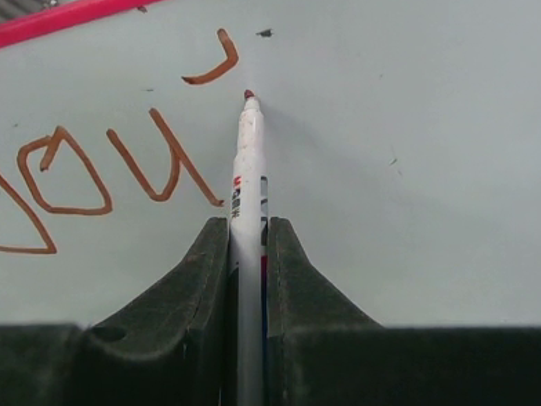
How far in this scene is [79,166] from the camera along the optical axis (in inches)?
7.74

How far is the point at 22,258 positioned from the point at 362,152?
146 mm

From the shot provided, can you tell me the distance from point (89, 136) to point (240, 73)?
5.9cm

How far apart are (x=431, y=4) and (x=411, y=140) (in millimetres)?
49

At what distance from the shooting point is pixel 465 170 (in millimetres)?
199

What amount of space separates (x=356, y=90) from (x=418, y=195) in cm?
5.3

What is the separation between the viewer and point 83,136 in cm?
18.8

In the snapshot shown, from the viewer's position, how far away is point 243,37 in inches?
6.50

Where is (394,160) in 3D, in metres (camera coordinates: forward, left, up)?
(0.195, -0.045, 0.015)

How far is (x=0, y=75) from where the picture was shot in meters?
0.172

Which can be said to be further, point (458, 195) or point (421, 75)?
point (458, 195)

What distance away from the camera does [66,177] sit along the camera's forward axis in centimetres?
20.0

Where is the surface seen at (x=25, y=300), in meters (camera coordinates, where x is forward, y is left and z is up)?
(0.245, 0.109, -0.043)

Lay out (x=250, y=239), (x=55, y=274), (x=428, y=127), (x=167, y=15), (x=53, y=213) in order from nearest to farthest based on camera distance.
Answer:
(x=250, y=239)
(x=167, y=15)
(x=428, y=127)
(x=53, y=213)
(x=55, y=274)

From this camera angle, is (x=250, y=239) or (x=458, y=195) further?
(x=458, y=195)

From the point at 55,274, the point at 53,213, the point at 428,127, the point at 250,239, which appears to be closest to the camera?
the point at 250,239

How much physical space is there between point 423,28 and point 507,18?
0.026m

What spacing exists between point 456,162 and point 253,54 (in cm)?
8.4

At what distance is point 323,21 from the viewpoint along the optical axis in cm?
16.2

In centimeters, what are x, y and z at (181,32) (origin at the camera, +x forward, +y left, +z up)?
(16.4, 2.8, 5.3)

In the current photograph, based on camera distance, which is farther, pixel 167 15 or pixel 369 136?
pixel 369 136

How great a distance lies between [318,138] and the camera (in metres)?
0.189

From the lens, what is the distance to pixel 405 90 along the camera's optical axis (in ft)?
0.580
